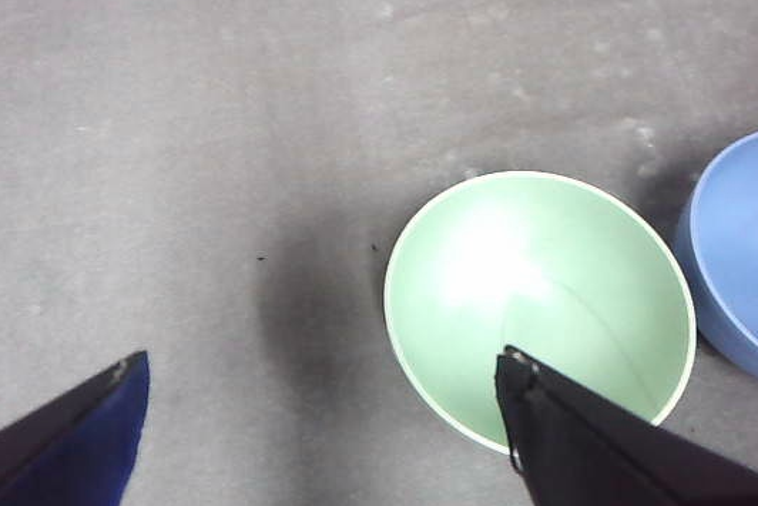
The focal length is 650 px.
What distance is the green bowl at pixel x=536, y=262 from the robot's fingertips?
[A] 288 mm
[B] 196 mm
A
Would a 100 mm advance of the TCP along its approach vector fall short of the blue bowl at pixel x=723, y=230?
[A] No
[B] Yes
B
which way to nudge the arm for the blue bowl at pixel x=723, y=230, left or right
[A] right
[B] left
A
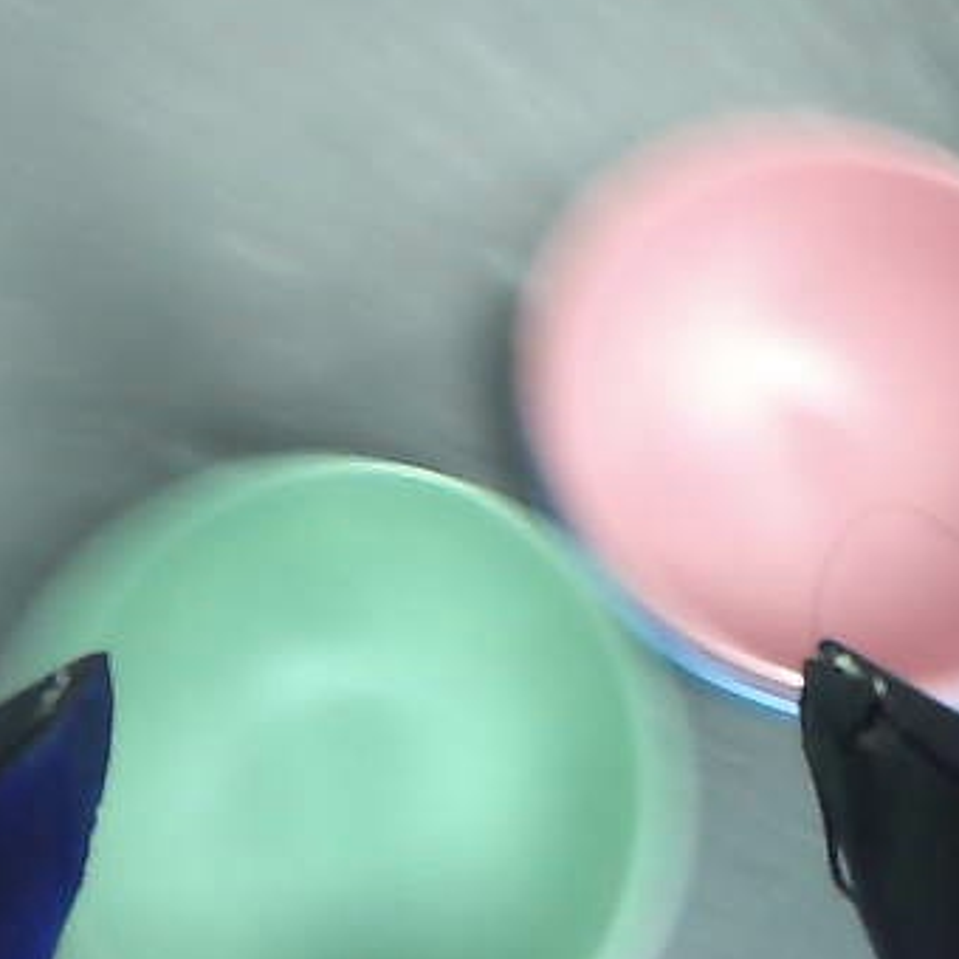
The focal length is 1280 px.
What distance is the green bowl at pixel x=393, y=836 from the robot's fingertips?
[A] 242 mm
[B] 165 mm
A
